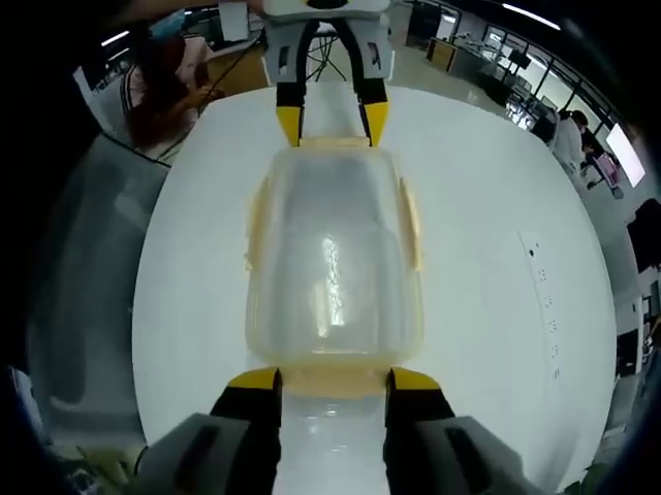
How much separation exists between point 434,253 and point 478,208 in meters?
0.12

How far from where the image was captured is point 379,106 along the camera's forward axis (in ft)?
0.47

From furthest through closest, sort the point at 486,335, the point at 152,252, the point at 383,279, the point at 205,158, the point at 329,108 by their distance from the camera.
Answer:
1. the point at 329,108
2. the point at 205,158
3. the point at 152,252
4. the point at 486,335
5. the point at 383,279

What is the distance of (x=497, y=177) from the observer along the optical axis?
11.68 inches

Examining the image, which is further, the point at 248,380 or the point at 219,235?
the point at 219,235

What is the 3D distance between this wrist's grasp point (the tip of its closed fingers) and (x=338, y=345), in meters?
0.03

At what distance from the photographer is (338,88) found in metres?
0.39

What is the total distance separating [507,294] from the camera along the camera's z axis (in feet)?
0.71

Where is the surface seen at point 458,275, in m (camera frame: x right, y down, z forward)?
(0.147, 0.014, 0.223)

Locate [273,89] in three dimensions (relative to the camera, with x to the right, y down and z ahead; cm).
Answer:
(-14.4, -43.0, 39.1)

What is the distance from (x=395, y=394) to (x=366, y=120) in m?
0.20

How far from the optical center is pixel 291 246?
0.18 metres

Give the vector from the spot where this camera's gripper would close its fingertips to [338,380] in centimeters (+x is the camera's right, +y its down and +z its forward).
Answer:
(-0.8, 1.0, -1.7)

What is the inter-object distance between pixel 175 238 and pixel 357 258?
0.24m

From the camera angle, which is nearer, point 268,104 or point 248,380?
point 248,380

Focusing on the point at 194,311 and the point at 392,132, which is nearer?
the point at 194,311

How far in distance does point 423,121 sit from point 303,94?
33.6 centimetres

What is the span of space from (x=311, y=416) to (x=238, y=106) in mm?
565

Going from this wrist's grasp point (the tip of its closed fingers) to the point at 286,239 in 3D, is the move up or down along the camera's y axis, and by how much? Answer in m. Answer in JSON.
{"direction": "up", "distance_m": 0.076}

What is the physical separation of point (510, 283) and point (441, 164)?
0.21 meters

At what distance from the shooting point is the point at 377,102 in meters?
0.14

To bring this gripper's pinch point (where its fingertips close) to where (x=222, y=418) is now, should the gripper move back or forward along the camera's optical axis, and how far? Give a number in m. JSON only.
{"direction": "back", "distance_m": 0.073}

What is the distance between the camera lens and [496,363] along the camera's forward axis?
18.4cm

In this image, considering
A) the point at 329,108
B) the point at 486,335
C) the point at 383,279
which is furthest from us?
the point at 329,108

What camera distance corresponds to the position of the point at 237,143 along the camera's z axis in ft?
0.99

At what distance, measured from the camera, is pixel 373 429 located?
0.16 m

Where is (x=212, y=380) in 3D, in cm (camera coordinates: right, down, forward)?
(-12.2, 11.9, 17.6)
